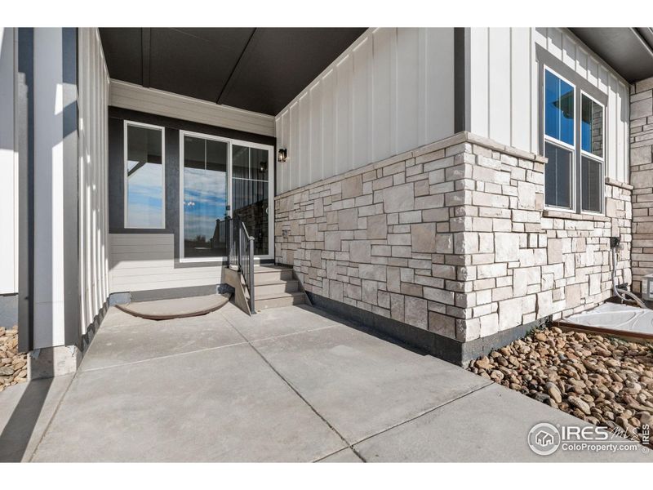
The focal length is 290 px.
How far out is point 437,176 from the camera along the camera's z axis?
8.38 ft

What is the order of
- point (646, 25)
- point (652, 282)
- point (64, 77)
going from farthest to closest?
point (652, 282), point (646, 25), point (64, 77)

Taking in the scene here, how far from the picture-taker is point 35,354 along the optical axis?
2.12 m

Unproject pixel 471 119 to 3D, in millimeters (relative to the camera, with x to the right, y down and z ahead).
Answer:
(1185, -1025, 2400)

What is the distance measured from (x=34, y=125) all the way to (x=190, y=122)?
2955 mm

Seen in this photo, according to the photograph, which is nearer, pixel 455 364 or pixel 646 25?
pixel 455 364

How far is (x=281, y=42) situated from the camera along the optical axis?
348cm

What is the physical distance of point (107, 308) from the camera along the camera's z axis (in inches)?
157

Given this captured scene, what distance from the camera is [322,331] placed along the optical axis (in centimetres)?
321

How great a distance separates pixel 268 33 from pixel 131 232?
11.0 feet

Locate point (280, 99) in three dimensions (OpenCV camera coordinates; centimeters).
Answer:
(-78, -247, 497)

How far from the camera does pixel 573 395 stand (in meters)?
1.87

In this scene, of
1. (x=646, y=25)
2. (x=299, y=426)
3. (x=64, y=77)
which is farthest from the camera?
(x=646, y=25)

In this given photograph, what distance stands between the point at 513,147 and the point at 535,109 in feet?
2.00

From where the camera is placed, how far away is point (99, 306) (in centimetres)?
334

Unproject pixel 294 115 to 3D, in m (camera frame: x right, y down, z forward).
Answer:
(-0.56, -2.23, 5.06)

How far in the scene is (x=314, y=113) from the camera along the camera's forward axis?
4.48 metres

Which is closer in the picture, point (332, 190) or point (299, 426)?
point (299, 426)

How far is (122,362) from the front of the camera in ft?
7.89

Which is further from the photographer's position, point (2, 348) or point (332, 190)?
point (332, 190)

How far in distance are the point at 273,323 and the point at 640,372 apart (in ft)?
10.5

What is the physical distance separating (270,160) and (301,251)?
208cm

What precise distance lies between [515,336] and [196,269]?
177 inches
